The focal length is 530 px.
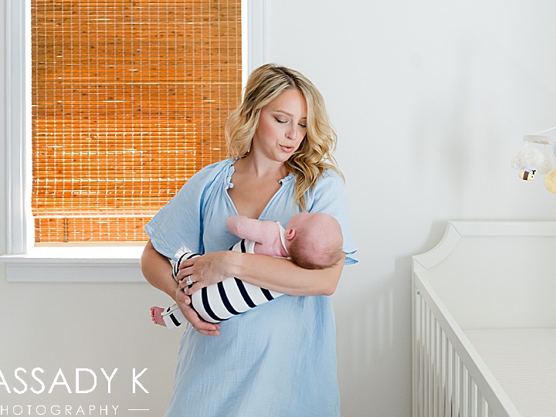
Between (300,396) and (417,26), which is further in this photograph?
(417,26)

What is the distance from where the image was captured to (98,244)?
6.91ft

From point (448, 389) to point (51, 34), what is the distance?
6.05ft

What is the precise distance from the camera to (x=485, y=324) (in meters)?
1.88

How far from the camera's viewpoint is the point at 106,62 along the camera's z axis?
2030 mm

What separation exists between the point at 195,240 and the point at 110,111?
966mm

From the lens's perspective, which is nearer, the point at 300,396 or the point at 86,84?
the point at 300,396

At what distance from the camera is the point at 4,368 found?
79.5 inches

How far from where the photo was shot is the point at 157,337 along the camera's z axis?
6.60 ft

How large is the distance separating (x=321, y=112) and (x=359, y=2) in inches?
31.5

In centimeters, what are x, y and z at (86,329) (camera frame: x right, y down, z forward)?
(-73, 46, 201)

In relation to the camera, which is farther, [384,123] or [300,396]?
[384,123]

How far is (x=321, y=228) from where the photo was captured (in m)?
1.09

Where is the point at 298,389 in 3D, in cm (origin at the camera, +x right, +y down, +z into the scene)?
(5, 42, 124)

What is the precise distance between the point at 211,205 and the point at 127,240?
3.06ft

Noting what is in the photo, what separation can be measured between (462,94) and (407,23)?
32 centimetres

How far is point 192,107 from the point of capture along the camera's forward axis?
2021 mm

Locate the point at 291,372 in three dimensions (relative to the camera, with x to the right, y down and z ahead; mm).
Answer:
(31, 377, 1222)

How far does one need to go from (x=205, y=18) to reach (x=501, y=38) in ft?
3.52

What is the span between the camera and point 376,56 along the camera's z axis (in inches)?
74.5

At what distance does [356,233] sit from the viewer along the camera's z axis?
1.94 meters
